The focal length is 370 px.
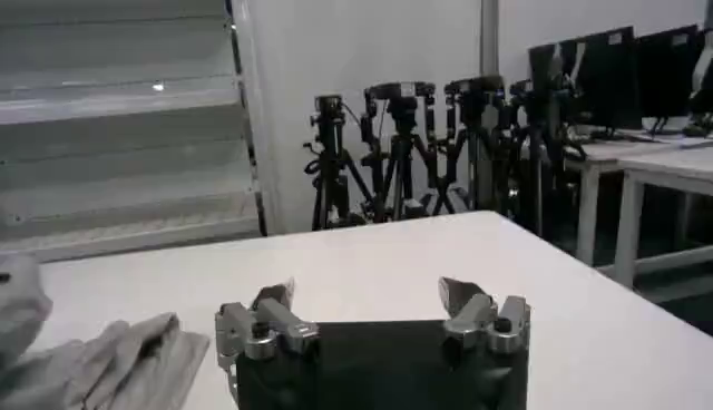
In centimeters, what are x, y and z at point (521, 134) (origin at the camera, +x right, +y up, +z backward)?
(60.8, 29.3, -138.7)

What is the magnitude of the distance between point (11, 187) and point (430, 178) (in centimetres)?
148.8

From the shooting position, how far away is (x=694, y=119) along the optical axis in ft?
5.43

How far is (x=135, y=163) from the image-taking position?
4.370 ft

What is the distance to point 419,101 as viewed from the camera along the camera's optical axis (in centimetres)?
141.5

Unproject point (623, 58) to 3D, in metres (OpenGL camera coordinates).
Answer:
(0.923, 0.540, -1.283)

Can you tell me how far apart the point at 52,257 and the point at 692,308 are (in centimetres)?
220.7

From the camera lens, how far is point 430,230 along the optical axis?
0.68 meters

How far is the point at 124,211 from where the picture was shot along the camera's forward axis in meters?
1.30

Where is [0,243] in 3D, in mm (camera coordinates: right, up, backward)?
(-1064, -92, -1079)

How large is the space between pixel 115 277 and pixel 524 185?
1.32 m

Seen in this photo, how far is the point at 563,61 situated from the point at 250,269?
1.58 meters

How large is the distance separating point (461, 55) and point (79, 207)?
171.1 cm

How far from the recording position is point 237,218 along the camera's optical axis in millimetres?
1083

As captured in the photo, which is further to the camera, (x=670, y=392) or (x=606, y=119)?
(x=606, y=119)

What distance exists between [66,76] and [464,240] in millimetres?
1437

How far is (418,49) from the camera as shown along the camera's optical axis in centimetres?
168.3

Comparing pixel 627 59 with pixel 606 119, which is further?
pixel 606 119

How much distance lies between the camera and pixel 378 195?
4.194 ft

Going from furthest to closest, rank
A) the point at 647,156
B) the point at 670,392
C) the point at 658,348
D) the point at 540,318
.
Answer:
the point at 647,156
the point at 540,318
the point at 658,348
the point at 670,392

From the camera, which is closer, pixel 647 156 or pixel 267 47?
pixel 647 156

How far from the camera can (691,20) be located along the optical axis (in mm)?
1914

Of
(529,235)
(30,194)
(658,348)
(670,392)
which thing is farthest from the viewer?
(30,194)
